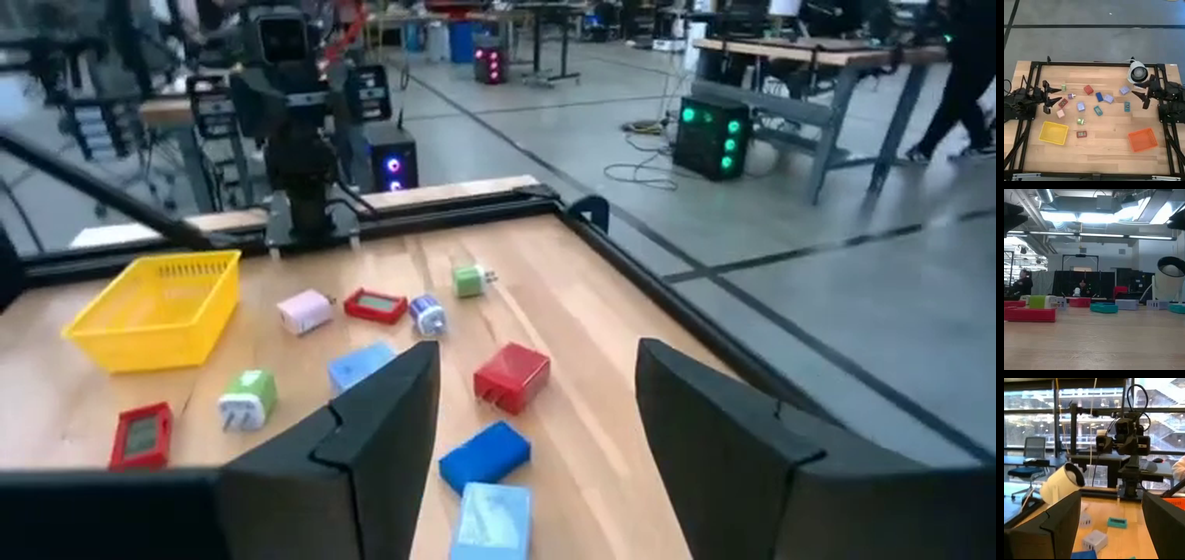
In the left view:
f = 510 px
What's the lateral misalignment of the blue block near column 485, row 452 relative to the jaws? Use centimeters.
Left: 1.9 cm
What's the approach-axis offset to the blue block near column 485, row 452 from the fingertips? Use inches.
8.1 in
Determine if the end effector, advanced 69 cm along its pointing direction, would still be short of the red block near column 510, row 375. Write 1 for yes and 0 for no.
0
